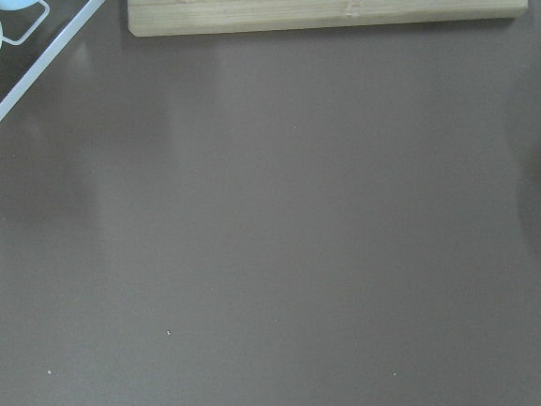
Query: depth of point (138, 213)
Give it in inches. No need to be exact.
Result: Approx. 15in
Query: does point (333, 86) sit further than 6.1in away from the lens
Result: Yes
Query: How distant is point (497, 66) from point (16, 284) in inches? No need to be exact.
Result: Approx. 18in
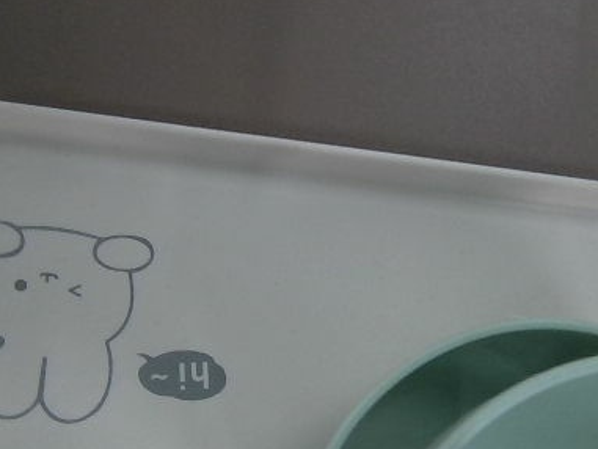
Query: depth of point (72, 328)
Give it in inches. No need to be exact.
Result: Approx. 9in
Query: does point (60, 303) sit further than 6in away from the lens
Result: Yes
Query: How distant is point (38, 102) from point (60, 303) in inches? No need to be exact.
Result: Approx. 3in
